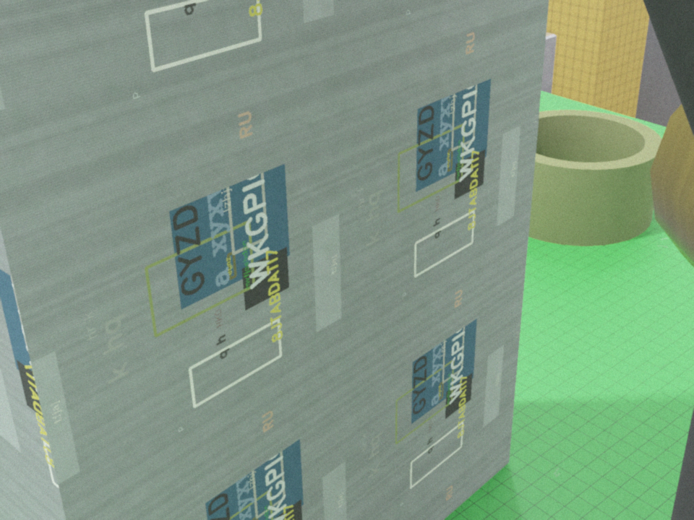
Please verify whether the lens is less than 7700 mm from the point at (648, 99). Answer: yes
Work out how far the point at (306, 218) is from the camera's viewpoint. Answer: 235 mm
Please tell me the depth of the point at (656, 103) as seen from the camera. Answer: 3066 mm
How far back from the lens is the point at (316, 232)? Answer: 239 mm
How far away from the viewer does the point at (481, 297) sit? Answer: 314 mm
